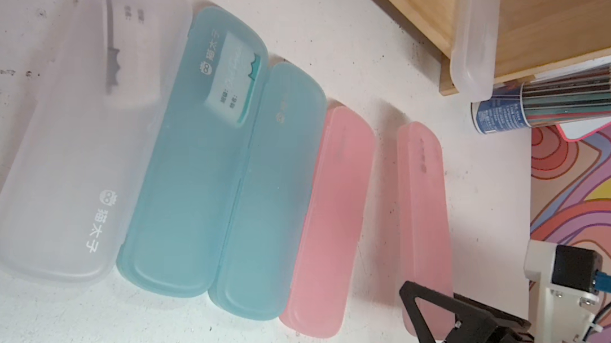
What's the end-to-end length of the pink case located at (312, 315)? approximately 21.9 centimeters
Give the depth of the pink case located at (312, 315) relative to the camera. approximately 35.6 centimeters
